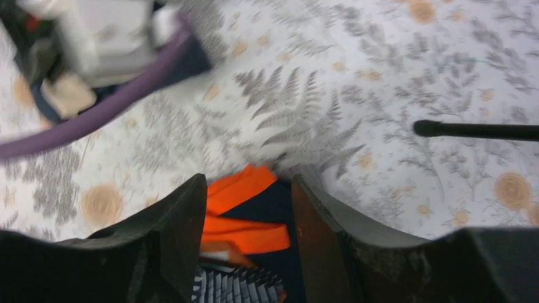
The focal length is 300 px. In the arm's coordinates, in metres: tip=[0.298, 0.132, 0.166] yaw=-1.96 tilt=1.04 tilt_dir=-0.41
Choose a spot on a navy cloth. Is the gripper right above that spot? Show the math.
Navy cloth: pixel (266, 208)
Where the gripper would land: (246, 185)
Gap right in the image ≈ 0.017 m
Gap up in the image ≈ -0.020 m
Image right, in the arm's axes = (cos(yaw), sin(yaw)) = (cos(-1.96), sin(-1.96)) = (-0.379, -0.925)
Image up, in the arm's axes = (-sin(yaw), cos(yaw)) = (0.925, -0.379)
Move = gap right × image right + gap up × image up = 0.017 × (-0.379, -0.925) + (-0.020) × (0.925, -0.379) = (-0.025, -0.008) m
New position = tip + move = (0.298, 0.132) + (-0.025, -0.008) = (0.273, 0.124) m
Length of the move = √((-0.025)² + (-0.008)²) = 0.026 m
Lined up (within 0.02 m)? 0.026 ≥ 0.02, so no
